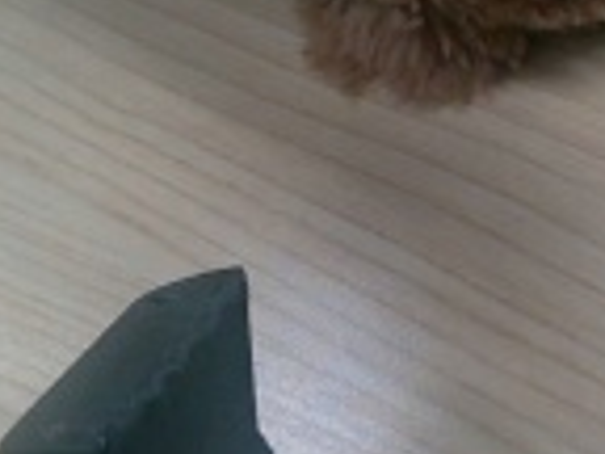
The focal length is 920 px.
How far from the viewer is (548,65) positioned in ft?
0.572

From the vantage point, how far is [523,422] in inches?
4.97

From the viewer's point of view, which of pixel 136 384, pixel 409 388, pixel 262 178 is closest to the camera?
pixel 136 384

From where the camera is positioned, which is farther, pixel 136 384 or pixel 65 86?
pixel 65 86

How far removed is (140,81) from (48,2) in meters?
0.036

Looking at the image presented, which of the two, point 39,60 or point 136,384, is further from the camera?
point 39,60

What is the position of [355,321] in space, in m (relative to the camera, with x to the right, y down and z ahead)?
(0.009, 0.015, 0.142)

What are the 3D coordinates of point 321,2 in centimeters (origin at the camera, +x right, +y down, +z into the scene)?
(0.4, -4.2, 17.4)

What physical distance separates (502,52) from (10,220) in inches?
3.60

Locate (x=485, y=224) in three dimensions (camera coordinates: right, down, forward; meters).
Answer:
(0.031, 0.000, 0.151)

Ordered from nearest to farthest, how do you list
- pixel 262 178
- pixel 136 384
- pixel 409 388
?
pixel 136 384 → pixel 409 388 → pixel 262 178

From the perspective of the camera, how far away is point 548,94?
16.9cm

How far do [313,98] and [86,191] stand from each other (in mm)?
44

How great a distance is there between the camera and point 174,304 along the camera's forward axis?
3.54 inches

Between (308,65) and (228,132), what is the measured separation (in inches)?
0.83

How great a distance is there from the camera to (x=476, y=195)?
15.5 centimetres

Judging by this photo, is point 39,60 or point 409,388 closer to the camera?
point 409,388

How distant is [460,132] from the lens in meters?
0.166

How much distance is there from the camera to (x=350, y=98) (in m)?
0.176

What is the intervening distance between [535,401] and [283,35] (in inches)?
3.79

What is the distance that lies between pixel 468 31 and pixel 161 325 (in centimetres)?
10.1

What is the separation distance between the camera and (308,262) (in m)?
0.151

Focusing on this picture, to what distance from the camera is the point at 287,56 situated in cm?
18.6
